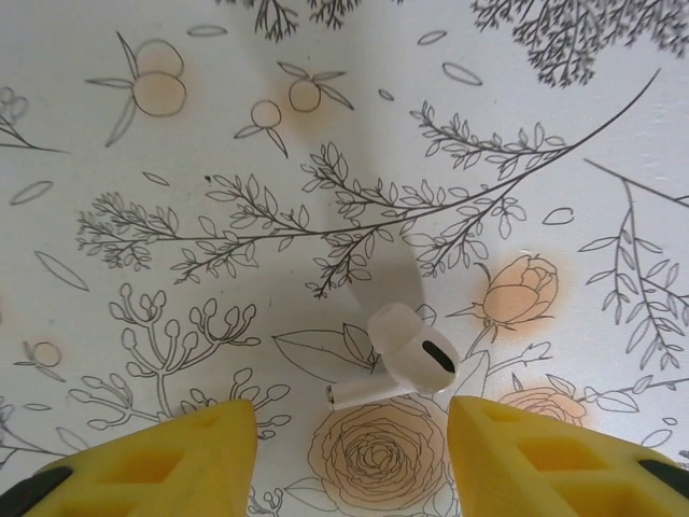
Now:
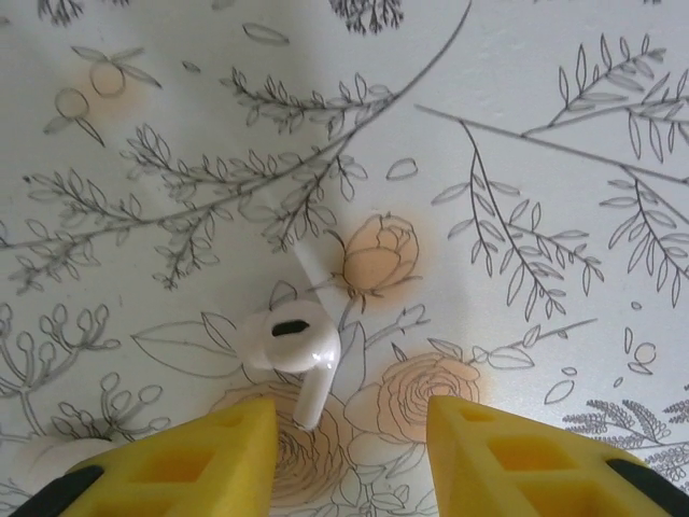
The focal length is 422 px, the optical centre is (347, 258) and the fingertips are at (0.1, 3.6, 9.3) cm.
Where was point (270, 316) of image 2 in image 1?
[407, 335]
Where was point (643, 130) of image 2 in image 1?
out of view
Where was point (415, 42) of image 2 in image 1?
[598, 101]
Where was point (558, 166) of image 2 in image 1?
out of view
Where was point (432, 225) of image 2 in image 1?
[574, 271]
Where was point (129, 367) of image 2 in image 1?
[264, 365]
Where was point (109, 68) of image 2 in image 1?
[309, 86]
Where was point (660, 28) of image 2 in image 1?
out of view
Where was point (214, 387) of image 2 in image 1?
[340, 393]
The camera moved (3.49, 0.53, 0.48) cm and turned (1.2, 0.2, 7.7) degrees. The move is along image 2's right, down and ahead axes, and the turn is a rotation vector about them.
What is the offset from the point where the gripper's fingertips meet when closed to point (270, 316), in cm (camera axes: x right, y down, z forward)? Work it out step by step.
In image 1: (407, 335)
Lens distortion: small
With the camera's turn undone = (407, 335) rotated by (-1.2, -0.2, -7.7) degrees = (416, 335)
Parallax in x = 416 - 270 = 146 px
Pixels from centre = 416 - 347 = 69 px
Depth = (focal length × move right - pixels from centre × move ahead) / parallax = (422 × 3.49 - 69 × 0.48) / 146 = (1472.78 - 33.12) / 146 = 1439.66 / 146 = 9.9 cm
Right of the camera = (x - centre x) × depth / focal length = (270 - 347) × 9.9 / 422 = -1.8 cm
Down from the camera = (y - centre y) × depth / focal length = (316 - 258) × 9.9 / 422 = 1.4 cm
From the fingertips = (right, down, depth) - fingertips = (-1.8, 1.4, 9.9) - (0.1, 3.6, 9.3) = (-1.9, -2.2, 0.6) cm
Would closing now pinch that exact spot? maybe
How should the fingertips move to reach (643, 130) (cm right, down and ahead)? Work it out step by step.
In image 1: out of view, so can't triangulate
Depth ≈ 9.2 cm
Right of the camera = (x - centre x) × depth / focal length = (643 - 347) × 9.2 / 422 = 6.5 cm
Down from the camera = (y - centre y) × depth / focal length = (130 - 258) × 9.2 / 422 = -2.8 cm
From the fingertips = (right, down, depth) - fingertips = (6.5, -2.8, 9.2) - (0.1, 3.6, 9.3) = (6.4, -6.4, -0.1) cm
Would closing now pinch that exact spot? no
